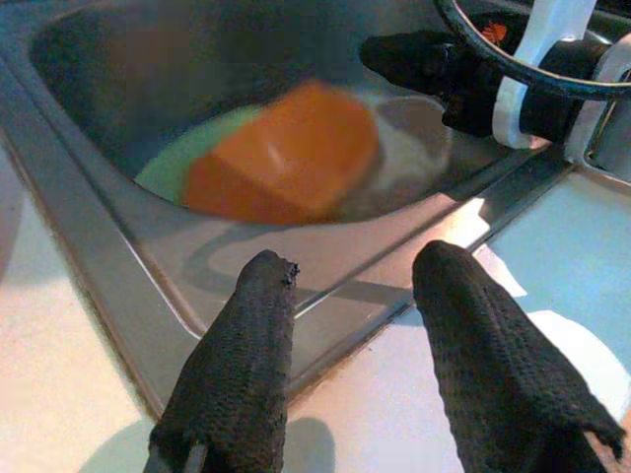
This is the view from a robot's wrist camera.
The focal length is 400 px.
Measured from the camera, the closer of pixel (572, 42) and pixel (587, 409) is pixel (587, 409).
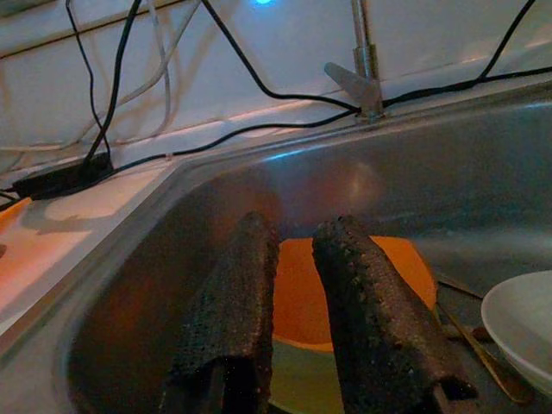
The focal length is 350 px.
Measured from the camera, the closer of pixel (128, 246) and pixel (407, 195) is pixel (128, 246).
